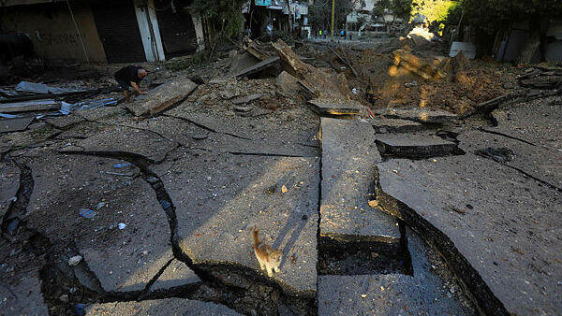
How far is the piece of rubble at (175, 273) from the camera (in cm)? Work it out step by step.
Edges: (150, 289), (199, 278)
True size ≈ 32.9 cm
Apparent size = √((199 - 150)² + (289 - 278)²) = 50 px
Focal length ≈ 250 px
Depth = focal length · true size / apparent size = 250 · 32.9 / 50 = 164.5 cm
